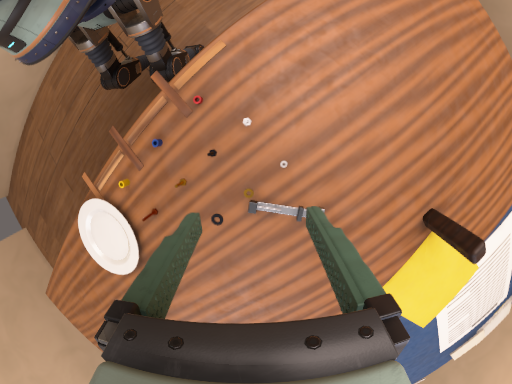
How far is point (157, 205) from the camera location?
0.569 meters

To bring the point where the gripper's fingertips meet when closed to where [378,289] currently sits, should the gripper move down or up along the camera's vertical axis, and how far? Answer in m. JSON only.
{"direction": "down", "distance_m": 0.018}

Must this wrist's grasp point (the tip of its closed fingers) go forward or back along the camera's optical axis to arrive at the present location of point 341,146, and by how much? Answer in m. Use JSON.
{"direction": "forward", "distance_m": 0.320}

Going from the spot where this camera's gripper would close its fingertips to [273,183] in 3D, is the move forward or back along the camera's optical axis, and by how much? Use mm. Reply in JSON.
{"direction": "forward", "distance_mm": 358}

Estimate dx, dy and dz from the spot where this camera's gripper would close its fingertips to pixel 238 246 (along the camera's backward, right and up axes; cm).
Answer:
(-41.2, -4.5, -12.5)

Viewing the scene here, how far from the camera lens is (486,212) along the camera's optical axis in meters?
0.481

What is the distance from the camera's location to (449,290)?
56.8 centimetres

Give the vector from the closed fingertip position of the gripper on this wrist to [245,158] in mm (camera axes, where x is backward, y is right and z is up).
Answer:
(-348, -23, 100)

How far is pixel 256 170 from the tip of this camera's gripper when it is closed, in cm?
36.1

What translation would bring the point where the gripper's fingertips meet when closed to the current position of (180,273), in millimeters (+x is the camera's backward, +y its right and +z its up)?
(55, -40, -24)

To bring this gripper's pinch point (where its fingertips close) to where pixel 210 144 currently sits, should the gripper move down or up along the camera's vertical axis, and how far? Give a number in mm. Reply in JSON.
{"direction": "up", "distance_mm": 135}

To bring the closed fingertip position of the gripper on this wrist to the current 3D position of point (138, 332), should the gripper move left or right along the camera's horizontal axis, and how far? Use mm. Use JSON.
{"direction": "left", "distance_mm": 33}

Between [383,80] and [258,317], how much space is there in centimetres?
78.4

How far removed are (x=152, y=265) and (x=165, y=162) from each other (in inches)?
19.10

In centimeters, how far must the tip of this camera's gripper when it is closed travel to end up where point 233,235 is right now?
41.9

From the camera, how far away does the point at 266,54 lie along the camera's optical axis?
444mm

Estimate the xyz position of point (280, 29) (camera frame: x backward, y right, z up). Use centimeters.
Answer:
(-42.3, 5.8, 38.6)

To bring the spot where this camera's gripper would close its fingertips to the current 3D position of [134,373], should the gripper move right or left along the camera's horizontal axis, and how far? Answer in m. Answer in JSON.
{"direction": "left", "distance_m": 0.028}

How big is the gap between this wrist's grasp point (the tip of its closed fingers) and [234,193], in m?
0.377

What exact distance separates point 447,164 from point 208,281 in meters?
0.795
